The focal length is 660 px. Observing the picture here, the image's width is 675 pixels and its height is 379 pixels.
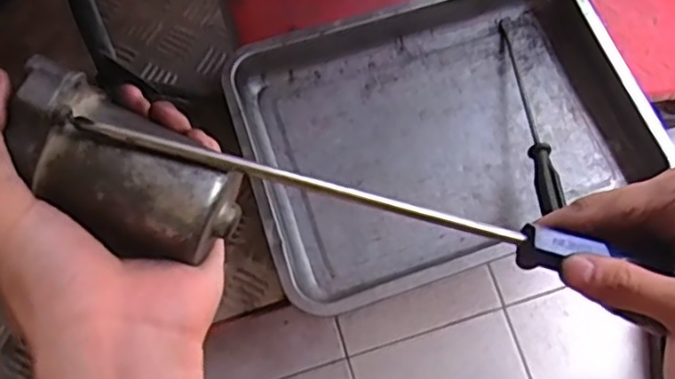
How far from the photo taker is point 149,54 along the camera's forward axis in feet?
2.40

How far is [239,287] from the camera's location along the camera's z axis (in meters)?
0.64

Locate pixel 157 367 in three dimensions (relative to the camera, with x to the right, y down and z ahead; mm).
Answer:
(-63, 63, 241)

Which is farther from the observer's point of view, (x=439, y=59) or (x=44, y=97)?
(x=439, y=59)

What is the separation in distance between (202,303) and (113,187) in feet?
0.19

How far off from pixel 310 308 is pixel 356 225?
0.342 feet

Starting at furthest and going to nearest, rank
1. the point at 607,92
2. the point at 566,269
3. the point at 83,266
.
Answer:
the point at 607,92 > the point at 566,269 > the point at 83,266

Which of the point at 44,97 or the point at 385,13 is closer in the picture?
the point at 44,97

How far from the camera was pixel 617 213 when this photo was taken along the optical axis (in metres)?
0.29

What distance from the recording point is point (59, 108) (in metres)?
0.26

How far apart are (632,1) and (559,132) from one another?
225 millimetres

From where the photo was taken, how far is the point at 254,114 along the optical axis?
0.68 meters

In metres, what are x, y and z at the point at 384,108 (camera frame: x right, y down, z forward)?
(0.049, -0.085, 0.697)

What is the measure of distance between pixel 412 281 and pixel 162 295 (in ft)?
1.18

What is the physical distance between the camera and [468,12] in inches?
28.36

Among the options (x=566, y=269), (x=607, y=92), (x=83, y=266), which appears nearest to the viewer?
(x=83, y=266)

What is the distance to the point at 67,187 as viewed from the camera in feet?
0.87

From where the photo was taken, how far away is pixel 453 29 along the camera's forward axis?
72.3 cm

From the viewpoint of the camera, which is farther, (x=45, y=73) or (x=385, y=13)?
(x=385, y=13)

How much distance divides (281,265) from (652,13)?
534 mm

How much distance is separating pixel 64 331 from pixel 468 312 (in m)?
0.63

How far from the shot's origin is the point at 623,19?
29.31 inches

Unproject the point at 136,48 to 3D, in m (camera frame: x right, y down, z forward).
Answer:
(-0.221, -0.156, 0.739)
